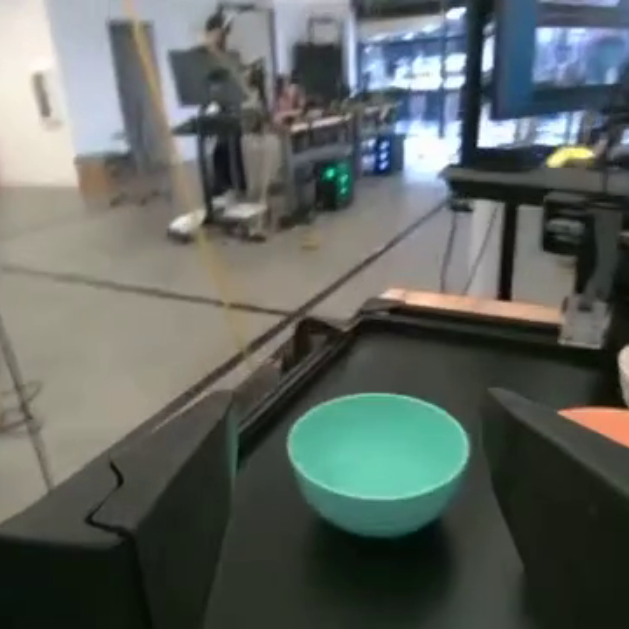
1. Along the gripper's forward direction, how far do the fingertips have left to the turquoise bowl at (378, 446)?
about 37.0 centimetres
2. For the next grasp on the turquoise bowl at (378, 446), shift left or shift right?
right
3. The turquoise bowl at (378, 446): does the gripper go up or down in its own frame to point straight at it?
down
